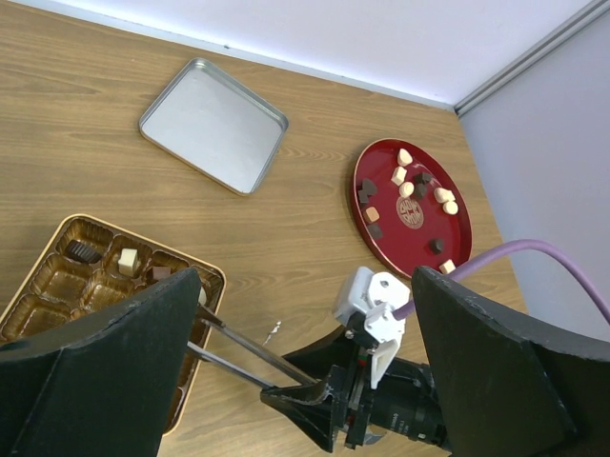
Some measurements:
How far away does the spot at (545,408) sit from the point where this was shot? ~67 mm
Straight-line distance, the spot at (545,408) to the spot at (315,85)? ~733 mm
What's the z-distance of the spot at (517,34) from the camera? ~792 mm
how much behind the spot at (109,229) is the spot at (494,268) ~416 mm
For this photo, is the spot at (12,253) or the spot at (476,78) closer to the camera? the spot at (12,253)
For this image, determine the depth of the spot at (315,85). ~727 mm
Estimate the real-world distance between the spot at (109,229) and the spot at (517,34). ~879 mm
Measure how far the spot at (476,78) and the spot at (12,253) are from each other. ~979 mm
